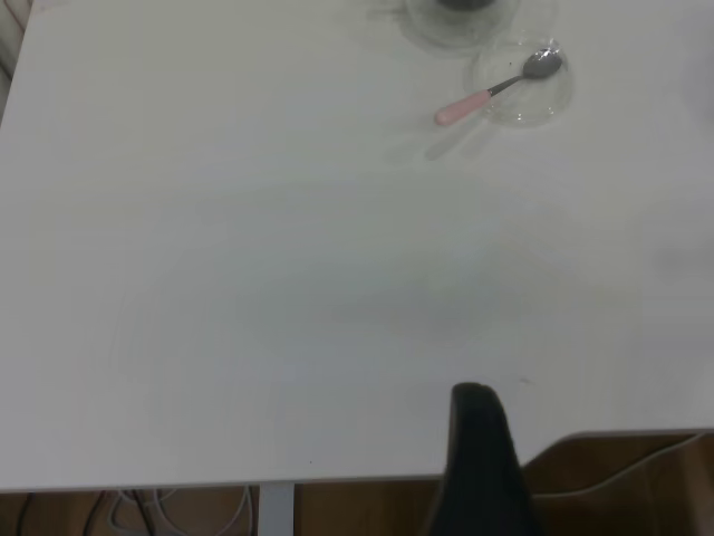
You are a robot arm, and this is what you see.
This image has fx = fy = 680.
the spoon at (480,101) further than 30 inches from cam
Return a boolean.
False
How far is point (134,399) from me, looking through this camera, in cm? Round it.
Looking through the camera, point (134,399) is about 47 centimetres away.
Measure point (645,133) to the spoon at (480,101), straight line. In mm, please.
The straight-line distance between point (645,133) and the spoon at (480,101) is 134 millimetres.
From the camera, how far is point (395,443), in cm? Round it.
In camera coordinates, point (395,443) has a depth of 46 centimetres.
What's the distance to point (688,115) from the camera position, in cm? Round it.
The estimated depth of point (688,115) from the camera is 56 centimetres.
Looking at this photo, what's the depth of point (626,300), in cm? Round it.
The depth of point (626,300) is 49 centimetres.
